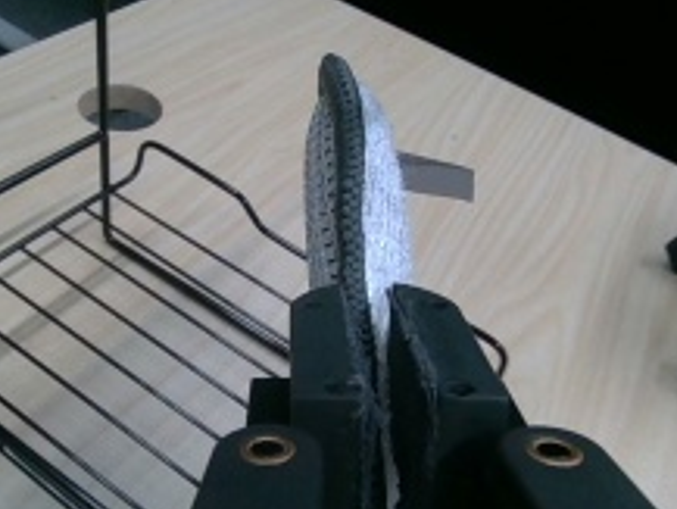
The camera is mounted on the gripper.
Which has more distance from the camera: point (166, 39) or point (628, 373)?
The farther one is point (166, 39).
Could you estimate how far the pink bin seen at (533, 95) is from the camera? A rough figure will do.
The camera can't see the pink bin from here.
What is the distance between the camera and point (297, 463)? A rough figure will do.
0.07 m.
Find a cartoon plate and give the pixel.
The camera can't see the cartoon plate from here.
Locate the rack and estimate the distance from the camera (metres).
(54, 335), 0.29 m
